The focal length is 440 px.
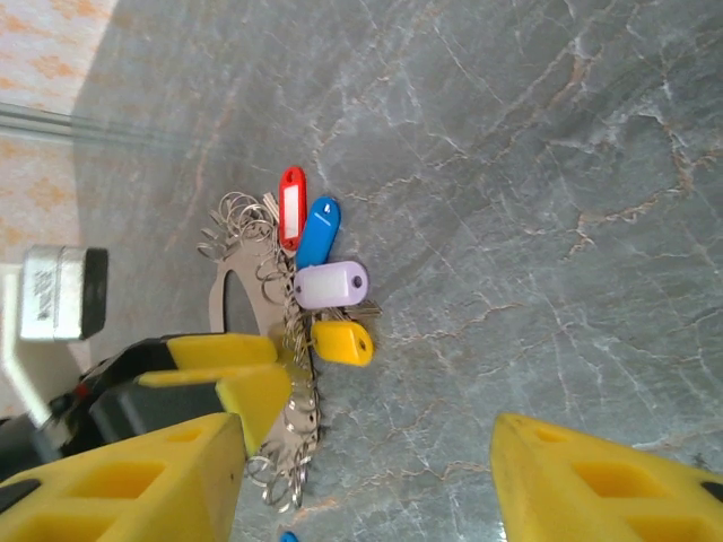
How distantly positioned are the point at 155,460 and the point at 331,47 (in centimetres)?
21.9

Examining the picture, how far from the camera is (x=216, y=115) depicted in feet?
1.089

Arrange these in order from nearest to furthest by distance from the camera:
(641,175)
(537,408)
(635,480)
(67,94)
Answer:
(635,480) < (641,175) < (537,408) < (67,94)

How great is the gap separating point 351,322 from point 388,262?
36 mm

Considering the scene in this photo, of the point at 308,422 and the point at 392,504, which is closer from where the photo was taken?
the point at 392,504

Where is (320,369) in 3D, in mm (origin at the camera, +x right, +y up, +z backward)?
(-26, -57, -247)

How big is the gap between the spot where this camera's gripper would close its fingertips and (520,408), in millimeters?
89

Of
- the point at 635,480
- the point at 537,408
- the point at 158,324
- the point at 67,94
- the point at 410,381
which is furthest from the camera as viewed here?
the point at 67,94

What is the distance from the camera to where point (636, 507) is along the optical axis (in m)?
0.058

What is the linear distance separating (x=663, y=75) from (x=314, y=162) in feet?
0.541

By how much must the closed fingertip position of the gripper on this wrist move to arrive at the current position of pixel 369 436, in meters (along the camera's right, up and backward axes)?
(0.002, -0.049, -0.127)

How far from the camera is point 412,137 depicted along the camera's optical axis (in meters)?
0.194

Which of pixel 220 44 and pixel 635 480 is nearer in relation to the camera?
pixel 635 480

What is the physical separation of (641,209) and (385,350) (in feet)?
0.399

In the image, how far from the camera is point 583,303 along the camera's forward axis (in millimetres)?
144

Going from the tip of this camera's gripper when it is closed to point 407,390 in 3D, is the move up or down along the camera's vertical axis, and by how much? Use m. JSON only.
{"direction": "down", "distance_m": 0.021}

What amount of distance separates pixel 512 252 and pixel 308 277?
0.371 feet

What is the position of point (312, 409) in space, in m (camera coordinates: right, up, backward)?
(-0.031, -0.081, -0.251)

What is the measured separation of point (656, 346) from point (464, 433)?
0.264 ft

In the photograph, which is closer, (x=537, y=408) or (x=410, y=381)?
(x=537, y=408)

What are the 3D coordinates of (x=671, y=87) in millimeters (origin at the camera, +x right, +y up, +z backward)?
(87, 51, -124)

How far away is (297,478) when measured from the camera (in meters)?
0.267

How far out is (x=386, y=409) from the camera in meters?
0.211

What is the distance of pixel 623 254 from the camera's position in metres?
0.135

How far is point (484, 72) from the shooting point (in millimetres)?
167

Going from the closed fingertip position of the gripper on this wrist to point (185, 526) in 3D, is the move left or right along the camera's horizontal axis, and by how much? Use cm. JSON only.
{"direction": "left", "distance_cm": 2.8}

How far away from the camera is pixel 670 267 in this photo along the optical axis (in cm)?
12.6
